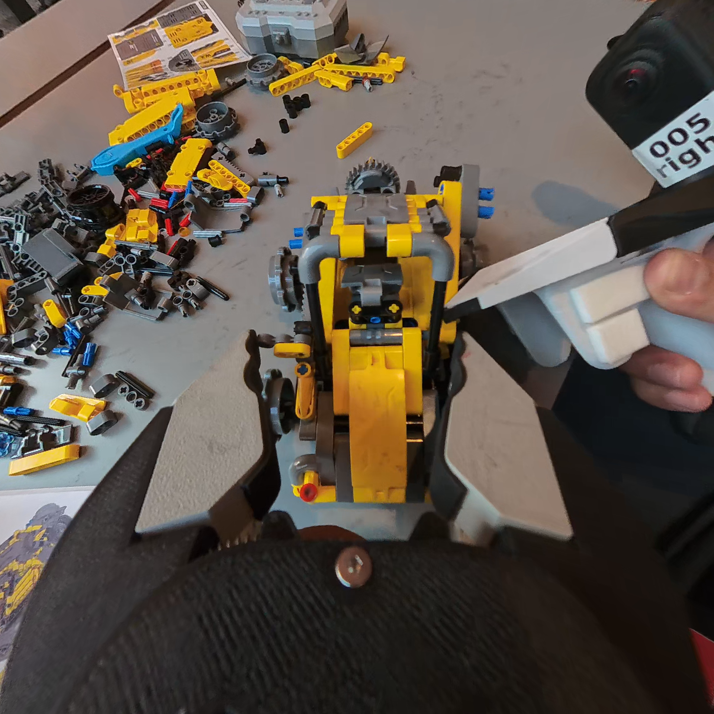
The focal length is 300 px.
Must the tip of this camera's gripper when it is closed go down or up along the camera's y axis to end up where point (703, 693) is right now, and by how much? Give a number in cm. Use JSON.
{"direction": "down", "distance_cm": 6.1}

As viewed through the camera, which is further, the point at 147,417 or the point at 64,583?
the point at 147,417

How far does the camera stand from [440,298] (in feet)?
0.38

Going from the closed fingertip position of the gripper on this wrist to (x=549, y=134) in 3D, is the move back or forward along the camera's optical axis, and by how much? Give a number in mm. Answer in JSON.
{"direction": "forward", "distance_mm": 89}

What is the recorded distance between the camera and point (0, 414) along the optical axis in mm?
193

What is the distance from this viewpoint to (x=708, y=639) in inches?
6.40

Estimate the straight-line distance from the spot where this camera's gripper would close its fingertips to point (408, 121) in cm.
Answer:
22.6

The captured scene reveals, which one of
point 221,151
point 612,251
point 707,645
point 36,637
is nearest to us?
point 36,637

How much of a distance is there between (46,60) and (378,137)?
1.443 feet

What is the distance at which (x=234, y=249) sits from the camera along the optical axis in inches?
9.09

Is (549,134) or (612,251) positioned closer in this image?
(612,251)

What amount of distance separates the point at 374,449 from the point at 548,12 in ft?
1.50

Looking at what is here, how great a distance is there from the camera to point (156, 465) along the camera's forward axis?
0.07 m

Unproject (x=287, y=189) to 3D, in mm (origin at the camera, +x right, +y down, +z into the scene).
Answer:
(-57, -138, 248)

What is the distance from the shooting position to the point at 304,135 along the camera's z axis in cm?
26.9

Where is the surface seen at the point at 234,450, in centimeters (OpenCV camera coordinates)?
(-3.0, 2.3, 7.4)

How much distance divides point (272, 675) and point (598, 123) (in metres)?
0.37

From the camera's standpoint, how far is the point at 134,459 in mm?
72

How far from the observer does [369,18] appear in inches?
12.85

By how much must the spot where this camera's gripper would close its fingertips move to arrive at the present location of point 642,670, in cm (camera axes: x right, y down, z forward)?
(4.1, 5.9, -11.0)

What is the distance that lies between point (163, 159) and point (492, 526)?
353 millimetres

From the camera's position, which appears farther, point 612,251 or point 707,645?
point 707,645

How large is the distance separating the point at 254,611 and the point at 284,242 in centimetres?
22.6

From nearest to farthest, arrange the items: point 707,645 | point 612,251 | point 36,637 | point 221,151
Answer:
point 36,637
point 612,251
point 707,645
point 221,151

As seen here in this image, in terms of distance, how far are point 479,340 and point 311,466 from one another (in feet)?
0.41

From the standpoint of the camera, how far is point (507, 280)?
0.12m

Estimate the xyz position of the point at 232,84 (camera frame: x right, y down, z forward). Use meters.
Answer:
(-0.125, -0.274, 0.301)
